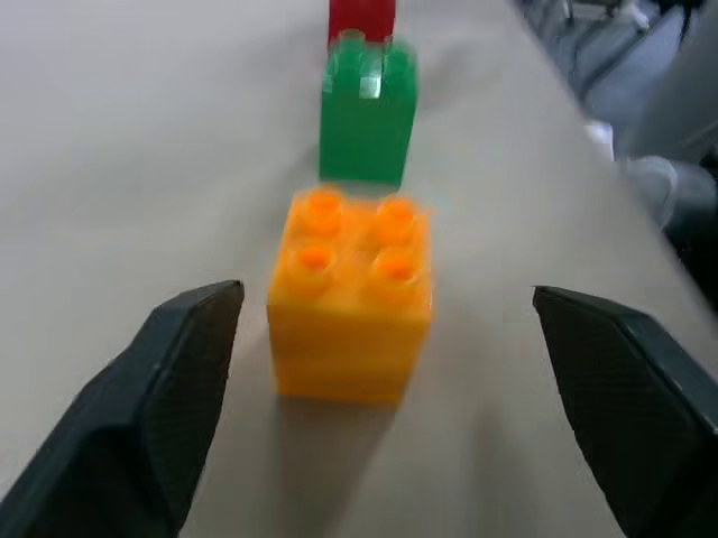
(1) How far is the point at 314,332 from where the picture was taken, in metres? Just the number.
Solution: 0.089
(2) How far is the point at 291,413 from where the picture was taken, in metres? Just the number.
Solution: 0.107
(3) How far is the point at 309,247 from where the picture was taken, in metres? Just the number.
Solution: 0.092
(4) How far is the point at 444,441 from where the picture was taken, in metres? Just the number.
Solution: 0.105
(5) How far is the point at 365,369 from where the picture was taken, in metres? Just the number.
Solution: 0.096
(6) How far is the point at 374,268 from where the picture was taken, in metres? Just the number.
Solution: 0.088
